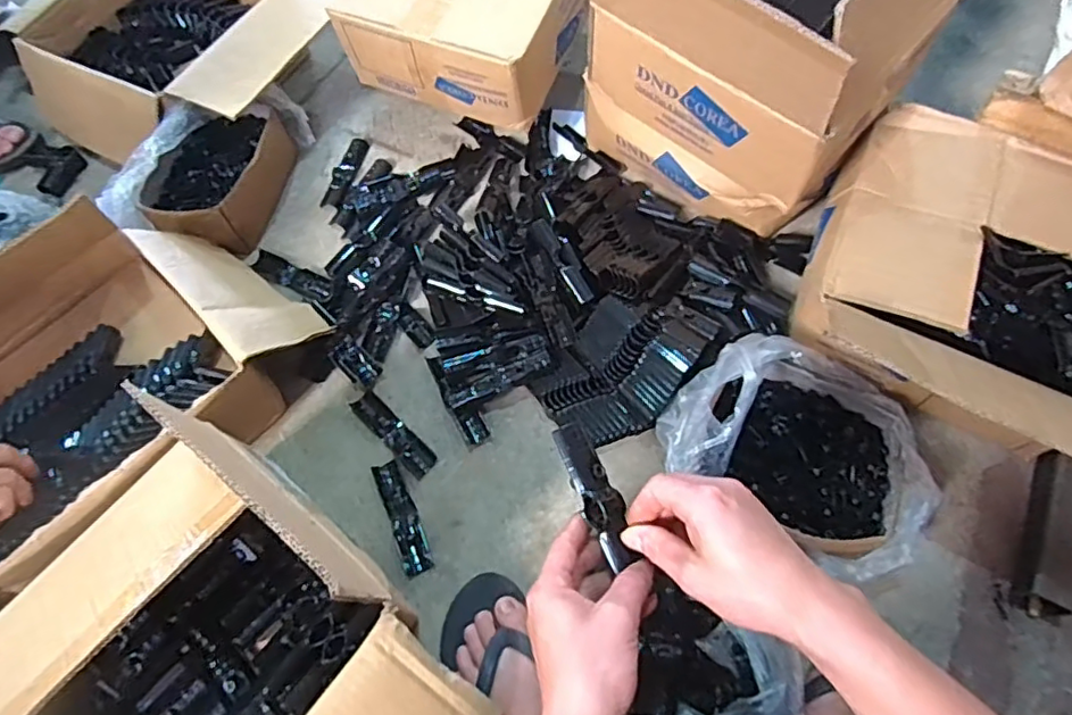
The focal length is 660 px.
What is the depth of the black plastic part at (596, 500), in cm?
48.3
